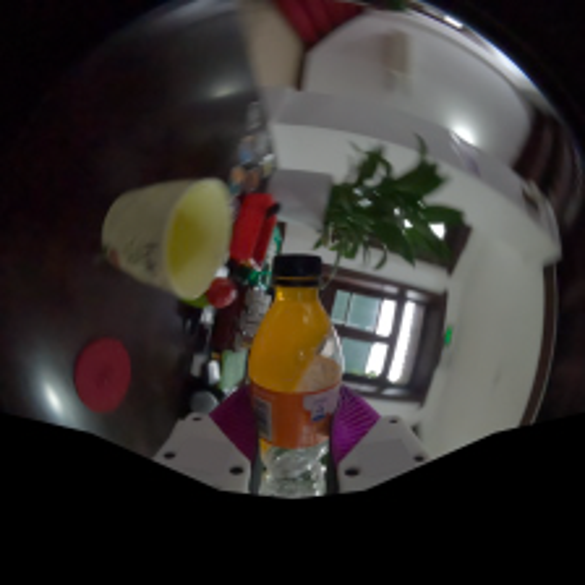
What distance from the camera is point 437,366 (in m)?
3.011

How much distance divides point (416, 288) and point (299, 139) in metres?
2.972

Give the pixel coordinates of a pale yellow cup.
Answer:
[173, 236]

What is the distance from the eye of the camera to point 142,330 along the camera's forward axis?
0.224 m

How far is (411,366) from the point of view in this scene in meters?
3.431

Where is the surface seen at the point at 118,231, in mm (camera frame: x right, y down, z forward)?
(-136, -47, 133)

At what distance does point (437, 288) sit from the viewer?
10.490ft

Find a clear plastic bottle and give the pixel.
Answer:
(293,361)

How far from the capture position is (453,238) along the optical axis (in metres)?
3.087

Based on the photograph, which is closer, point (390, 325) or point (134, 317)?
point (134, 317)

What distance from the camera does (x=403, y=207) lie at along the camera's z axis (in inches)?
18.92

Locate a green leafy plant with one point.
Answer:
(387, 205)

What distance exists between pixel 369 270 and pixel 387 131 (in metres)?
2.526

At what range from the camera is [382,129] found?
3.103 feet

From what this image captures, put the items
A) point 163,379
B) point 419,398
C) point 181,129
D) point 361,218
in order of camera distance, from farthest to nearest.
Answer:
point 419,398 > point 361,218 > point 163,379 > point 181,129

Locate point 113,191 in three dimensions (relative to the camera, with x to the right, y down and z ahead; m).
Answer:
(-0.159, -0.087, 0.136)

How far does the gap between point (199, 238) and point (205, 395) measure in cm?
29.2

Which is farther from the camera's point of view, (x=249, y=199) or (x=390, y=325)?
(x=390, y=325)

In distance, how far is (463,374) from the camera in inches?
97.30

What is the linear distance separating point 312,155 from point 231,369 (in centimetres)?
125.9
